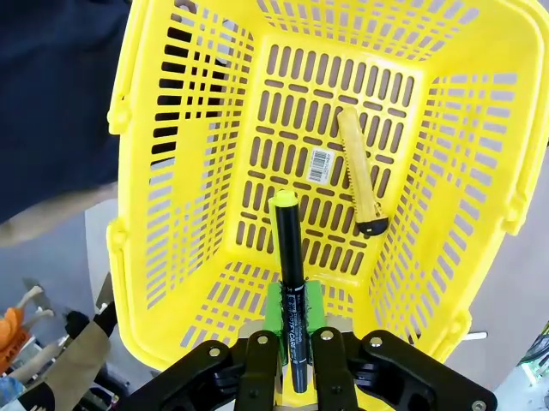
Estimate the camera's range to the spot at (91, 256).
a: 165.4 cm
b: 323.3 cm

a: 165.4 cm

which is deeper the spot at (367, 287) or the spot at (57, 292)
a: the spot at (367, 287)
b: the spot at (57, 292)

b: the spot at (57, 292)

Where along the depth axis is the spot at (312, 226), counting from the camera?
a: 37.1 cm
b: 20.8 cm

a: 37.1 cm

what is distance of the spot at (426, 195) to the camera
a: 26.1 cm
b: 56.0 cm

a: 26.1 cm

